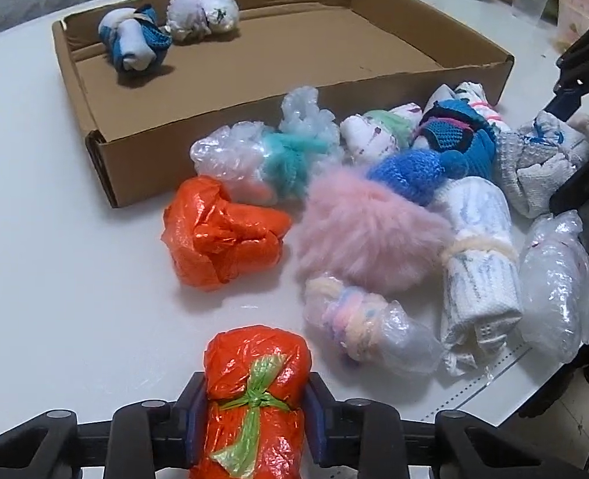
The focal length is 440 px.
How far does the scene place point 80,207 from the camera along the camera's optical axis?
21.9 centimetres

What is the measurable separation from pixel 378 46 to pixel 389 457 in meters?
0.374

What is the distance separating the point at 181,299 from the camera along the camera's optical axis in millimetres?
187

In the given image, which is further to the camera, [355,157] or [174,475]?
[355,157]

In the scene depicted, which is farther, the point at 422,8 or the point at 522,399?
the point at 422,8

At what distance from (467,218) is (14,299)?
21.1cm

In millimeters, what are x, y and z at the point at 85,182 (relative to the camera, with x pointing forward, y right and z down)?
(232, -120, -36)

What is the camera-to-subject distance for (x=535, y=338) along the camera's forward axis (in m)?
0.168

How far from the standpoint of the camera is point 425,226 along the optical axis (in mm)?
164

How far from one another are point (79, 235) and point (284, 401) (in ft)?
0.478

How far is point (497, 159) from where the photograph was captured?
228mm

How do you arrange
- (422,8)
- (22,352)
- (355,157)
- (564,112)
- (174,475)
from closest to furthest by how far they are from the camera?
1. (174,475)
2. (22,352)
3. (355,157)
4. (564,112)
5. (422,8)

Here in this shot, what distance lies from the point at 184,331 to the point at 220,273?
0.029 metres

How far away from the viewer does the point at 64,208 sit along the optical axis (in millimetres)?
219

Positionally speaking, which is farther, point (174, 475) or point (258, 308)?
point (258, 308)

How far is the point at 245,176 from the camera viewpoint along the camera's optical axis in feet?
0.639

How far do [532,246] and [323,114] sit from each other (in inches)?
4.77

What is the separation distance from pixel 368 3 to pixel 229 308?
1.219ft

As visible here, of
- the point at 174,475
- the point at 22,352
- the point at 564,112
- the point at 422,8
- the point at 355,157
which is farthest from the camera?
the point at 422,8

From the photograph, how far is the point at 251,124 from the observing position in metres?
0.204

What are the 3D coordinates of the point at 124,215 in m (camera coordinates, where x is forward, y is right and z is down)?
(0.217, -0.089, -0.014)

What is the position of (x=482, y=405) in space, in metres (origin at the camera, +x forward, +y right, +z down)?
(0.163, 0.080, 0.067)

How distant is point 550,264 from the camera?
17.5 cm
